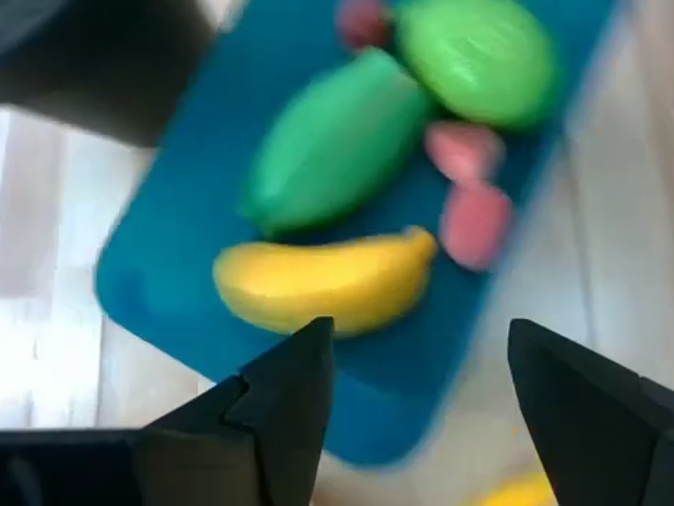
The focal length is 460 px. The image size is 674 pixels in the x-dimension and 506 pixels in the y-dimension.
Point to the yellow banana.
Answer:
(325, 279)

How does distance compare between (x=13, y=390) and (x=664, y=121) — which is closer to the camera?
(x=664, y=121)

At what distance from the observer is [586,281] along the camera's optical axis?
190 mm

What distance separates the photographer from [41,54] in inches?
6.08

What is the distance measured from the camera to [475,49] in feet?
0.572

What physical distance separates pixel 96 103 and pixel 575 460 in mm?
194

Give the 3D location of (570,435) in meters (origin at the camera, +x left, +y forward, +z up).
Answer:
(-0.040, 0.074, -0.031)

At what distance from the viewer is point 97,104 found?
18.4cm

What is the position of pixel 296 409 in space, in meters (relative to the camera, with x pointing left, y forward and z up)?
(0.006, 0.075, -0.026)

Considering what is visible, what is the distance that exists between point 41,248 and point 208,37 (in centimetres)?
16.3

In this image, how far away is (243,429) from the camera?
0.194 ft

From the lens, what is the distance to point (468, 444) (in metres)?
0.190

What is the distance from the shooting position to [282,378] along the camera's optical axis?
7.4cm

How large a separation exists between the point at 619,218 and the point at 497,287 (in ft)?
0.206

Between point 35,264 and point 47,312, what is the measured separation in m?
0.031

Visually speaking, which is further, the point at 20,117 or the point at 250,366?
the point at 20,117

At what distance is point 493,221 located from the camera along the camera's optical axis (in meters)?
0.175

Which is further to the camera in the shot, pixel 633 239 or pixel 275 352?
pixel 633 239
